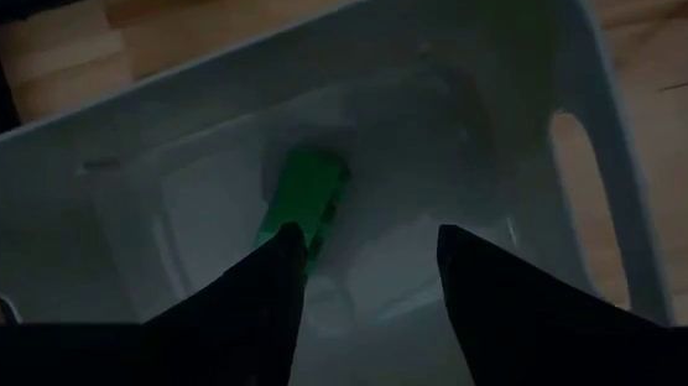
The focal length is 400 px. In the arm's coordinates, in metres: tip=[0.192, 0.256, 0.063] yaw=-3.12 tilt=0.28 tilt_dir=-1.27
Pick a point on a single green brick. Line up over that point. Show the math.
Single green brick: pixel (302, 196)
Spot straight below the gripper: (376, 210)
Offset right in the picture ≈ -0.026 m
Offset up in the picture ≈ 0.010 m
Picture right, in the arm's axes = (cos(yaw), sin(yaw)) = (cos(-3.12), sin(-3.12)) = (-1.000, -0.022)
Picture up, in the arm's axes = (-sin(yaw), cos(yaw)) = (0.022, -1.000)
Move = offset right × picture right + offset up × picture up = -0.026 × (-1.000, -0.022) + 0.010 × (0.022, -1.000) = (0.026, -0.009) m
Target = tip + move = (0.192, 0.256) + (0.026, -0.009) = (0.218, 0.247) m
Length of the move = √(0.026² + (-0.009)²) = 0.028 m
Lined up to begin with (within 0.02 m)? 0.028 ≥ 0.02, so no
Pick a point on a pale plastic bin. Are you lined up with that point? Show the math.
Pale plastic bin: pixel (585, 98)
Spot straight below the gripper: (376, 210)
Offset right in the picture ≈ 0.047 m
Offset up in the picture ≈ 0.038 m
Picture right, in the arm's axes = (cos(yaw), sin(yaw)) = (cos(-3.12), sin(-3.12)) = (-1.000, -0.022)
Picture up, in the arm's axes = (-sin(yaw), cos(yaw)) = (0.022, -1.000)
Move = offset right × picture right + offset up × picture up = 0.047 × (-1.000, -0.022) + 0.038 × (0.022, -1.000) = (-0.046, -0.039) m
Target = tip + move = (0.192, 0.256) + (-0.046, -0.039) = (0.146, 0.217) m
Length of the move = √((-0.046)² + (-0.039)²) = 0.060 m
Lined up (within 0.02 m)? 0.060 ≥ 0.02, so no
